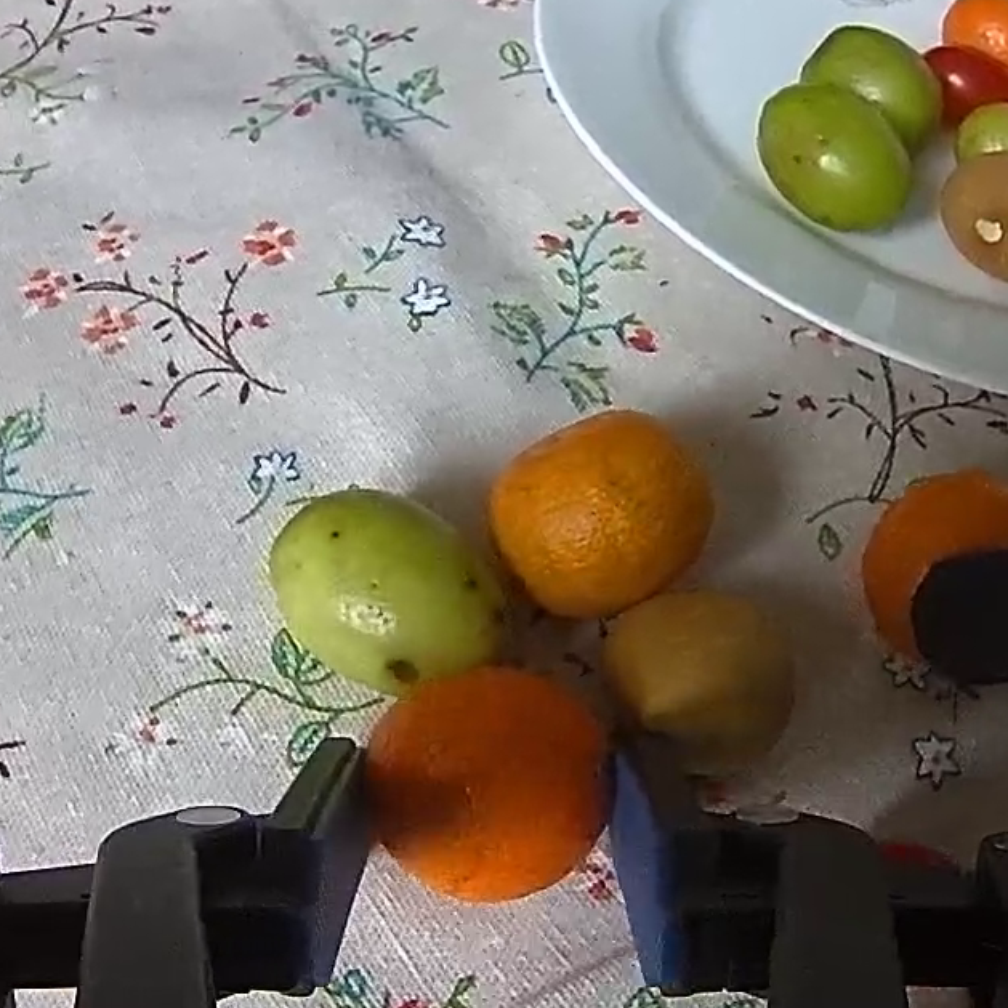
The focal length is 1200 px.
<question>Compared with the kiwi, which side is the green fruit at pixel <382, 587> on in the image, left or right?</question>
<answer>left</answer>
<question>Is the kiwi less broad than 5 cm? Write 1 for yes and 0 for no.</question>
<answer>1</answer>
